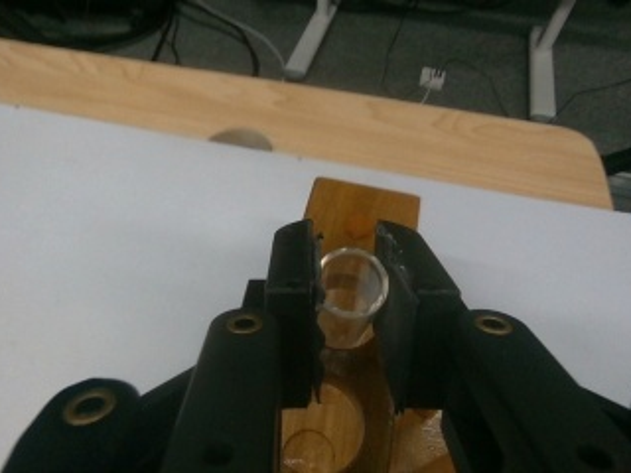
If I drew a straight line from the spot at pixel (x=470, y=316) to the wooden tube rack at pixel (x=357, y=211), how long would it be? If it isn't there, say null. 5.3 centimetres
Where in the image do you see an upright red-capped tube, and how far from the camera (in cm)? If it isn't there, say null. null
